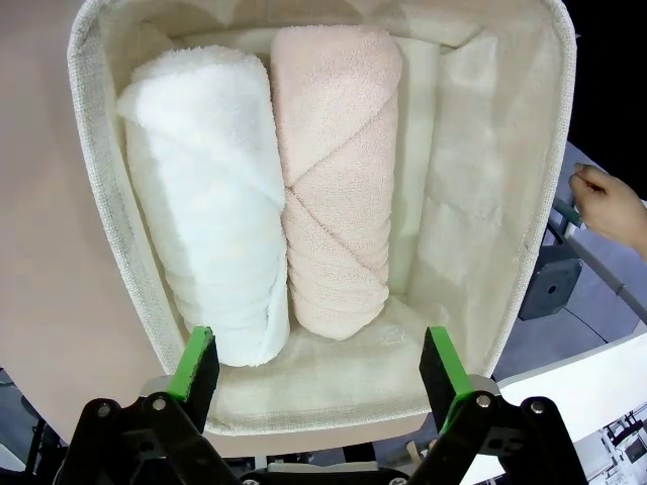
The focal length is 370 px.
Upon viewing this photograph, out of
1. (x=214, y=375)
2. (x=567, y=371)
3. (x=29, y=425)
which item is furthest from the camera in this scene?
(x=29, y=425)

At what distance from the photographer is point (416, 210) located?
0.30 metres

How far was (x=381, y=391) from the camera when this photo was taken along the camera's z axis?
26.3 centimetres

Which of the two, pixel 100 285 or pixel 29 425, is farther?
pixel 29 425

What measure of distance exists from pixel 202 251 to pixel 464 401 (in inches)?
6.03

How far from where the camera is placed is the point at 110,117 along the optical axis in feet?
0.43

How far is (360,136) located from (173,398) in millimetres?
152

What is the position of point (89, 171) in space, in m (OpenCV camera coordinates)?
(-0.095, -0.032, 0.126)

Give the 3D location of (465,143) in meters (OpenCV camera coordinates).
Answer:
(0.096, -0.073, 0.233)

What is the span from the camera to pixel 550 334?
5.748 ft

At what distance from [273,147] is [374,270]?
114 mm

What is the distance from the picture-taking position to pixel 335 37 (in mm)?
155

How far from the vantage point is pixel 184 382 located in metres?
0.10

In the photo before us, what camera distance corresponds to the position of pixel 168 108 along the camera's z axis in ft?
0.47

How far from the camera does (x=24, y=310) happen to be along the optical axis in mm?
291

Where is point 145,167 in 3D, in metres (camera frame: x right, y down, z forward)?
(-0.086, -0.040, 0.160)

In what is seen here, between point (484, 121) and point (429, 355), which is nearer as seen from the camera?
point (429, 355)

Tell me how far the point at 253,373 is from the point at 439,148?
22.2cm

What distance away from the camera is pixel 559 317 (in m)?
1.69

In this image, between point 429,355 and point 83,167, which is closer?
point 429,355

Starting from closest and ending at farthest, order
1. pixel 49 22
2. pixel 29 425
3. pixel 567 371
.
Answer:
pixel 49 22 < pixel 567 371 < pixel 29 425

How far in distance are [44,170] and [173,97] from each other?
175 mm

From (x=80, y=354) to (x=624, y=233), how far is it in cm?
66.8
